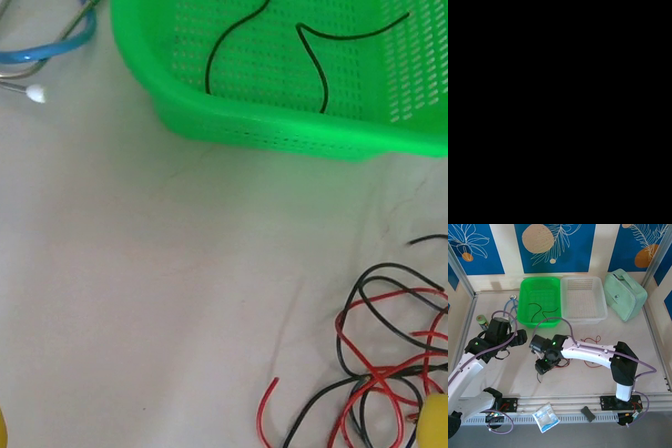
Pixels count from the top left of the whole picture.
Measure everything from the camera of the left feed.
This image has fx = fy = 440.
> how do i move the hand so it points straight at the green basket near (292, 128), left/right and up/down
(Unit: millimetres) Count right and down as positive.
[49, -29]
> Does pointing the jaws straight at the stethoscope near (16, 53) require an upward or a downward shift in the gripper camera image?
up
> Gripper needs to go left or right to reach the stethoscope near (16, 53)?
left
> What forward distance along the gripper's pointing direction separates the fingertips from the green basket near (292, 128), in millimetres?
192
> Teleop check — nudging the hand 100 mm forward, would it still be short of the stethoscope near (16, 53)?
Yep
